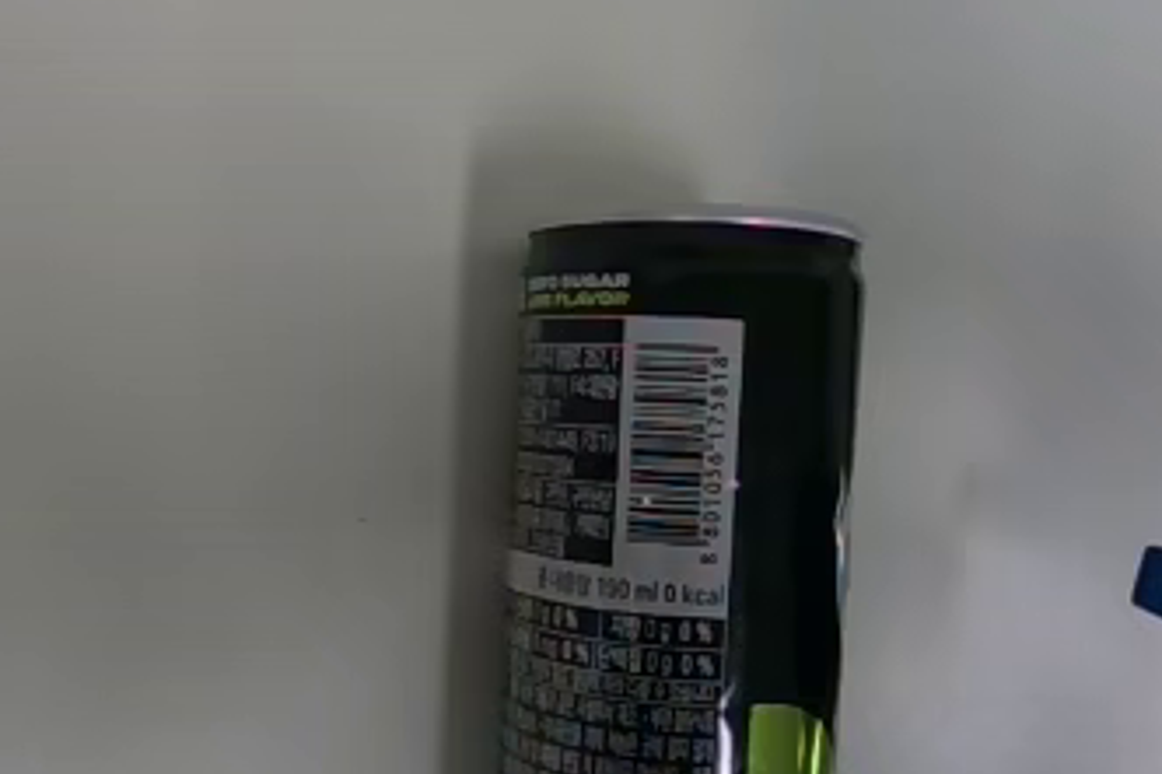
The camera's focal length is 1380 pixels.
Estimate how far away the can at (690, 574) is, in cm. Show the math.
Actual span ~ 5.0 cm
Endpoints: (510, 564), (845, 583)
Span in pixels = sqrt((845 - 510)**2 + (583 - 564)**2) = 336 px
Distance = focal length * actual span / span in pixels = 1380 * 5.0 / 336 = 20.5 cm
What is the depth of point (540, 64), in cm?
23.3
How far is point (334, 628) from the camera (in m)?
0.22
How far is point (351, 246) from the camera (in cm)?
21.5
